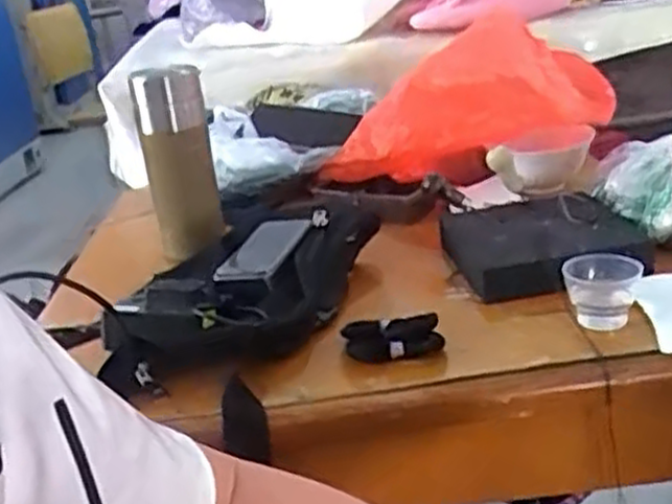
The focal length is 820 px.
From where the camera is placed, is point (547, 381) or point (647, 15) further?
point (647, 15)

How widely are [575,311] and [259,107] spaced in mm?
602

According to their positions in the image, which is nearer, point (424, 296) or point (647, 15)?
point (424, 296)

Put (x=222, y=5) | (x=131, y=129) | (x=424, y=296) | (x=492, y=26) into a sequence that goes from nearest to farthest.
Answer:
(x=424, y=296) < (x=492, y=26) < (x=131, y=129) < (x=222, y=5)

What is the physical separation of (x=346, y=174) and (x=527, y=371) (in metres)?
0.434

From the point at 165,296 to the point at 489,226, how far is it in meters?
0.299

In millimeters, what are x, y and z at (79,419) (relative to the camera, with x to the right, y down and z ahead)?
(-92, 60, 295)

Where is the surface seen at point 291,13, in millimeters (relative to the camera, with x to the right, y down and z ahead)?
(-72, -382, 1311)

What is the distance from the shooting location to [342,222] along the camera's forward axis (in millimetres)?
756

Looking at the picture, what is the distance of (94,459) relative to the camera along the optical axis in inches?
11.84

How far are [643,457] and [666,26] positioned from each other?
2.373 ft

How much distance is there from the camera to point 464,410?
568 mm

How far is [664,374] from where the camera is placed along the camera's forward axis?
562 millimetres

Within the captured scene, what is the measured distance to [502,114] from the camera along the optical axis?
842 mm

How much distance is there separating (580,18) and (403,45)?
253 mm

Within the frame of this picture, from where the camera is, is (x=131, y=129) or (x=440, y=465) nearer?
(x=440, y=465)

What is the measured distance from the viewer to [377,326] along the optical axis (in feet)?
2.026

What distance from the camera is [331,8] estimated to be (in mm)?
1252

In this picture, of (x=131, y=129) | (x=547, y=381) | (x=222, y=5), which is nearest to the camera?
(x=547, y=381)

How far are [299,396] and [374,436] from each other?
0.060 m

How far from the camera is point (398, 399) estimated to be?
56.7 centimetres

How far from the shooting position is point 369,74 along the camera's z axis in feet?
3.676

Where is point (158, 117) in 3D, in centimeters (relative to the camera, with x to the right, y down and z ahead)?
(-17.6, -13.3, 81.1)
